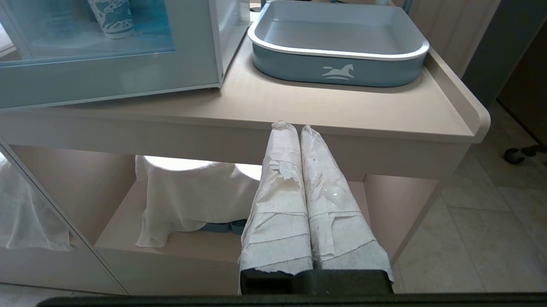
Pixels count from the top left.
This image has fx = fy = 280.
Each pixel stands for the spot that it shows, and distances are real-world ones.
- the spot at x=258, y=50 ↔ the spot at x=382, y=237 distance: 58.2 centimetres
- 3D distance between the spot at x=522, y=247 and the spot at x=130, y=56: 170.3 centimetres
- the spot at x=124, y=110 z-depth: 43.3 centimetres
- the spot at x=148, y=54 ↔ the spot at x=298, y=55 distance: 23.9 centimetres
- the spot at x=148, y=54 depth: 40.6 centimetres
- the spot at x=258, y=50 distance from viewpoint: 50.3 centimetres
